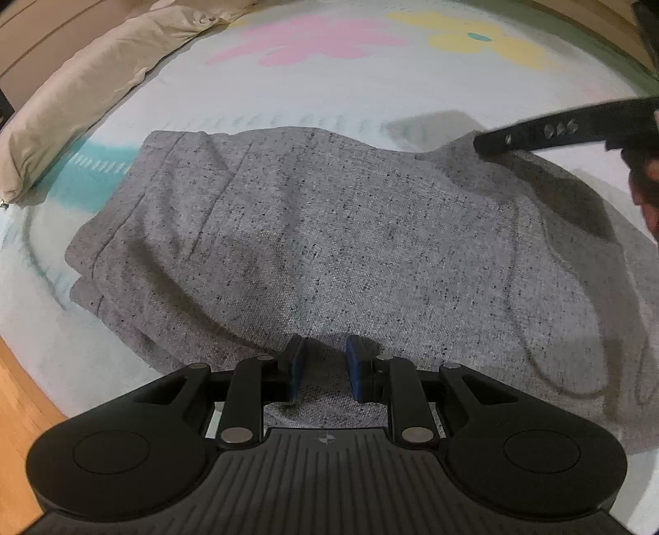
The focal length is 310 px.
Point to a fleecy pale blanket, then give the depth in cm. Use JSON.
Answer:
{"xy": [288, 95], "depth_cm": 29.1}

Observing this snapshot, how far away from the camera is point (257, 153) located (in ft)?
0.64

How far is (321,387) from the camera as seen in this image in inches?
5.65

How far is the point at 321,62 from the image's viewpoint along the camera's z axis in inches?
12.92

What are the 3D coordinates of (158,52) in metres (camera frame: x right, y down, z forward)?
(-0.315, -0.412, 0.378)

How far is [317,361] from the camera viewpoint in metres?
0.15

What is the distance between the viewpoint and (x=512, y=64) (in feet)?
1.12

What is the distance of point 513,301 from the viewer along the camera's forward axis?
152mm

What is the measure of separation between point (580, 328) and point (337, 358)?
0.15 m

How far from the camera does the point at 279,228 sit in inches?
6.61

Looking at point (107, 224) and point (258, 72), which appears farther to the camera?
point (258, 72)

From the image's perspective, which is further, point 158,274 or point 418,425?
point 158,274

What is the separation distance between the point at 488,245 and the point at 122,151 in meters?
0.37

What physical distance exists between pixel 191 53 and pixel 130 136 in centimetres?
26.2

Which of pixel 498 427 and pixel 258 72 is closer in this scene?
pixel 498 427

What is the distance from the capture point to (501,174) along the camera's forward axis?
0.621 feet

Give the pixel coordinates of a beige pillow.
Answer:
[82, 95]

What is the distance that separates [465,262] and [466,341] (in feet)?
0.15

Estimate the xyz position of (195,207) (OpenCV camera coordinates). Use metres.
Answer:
(-0.085, -0.045, 0.177)
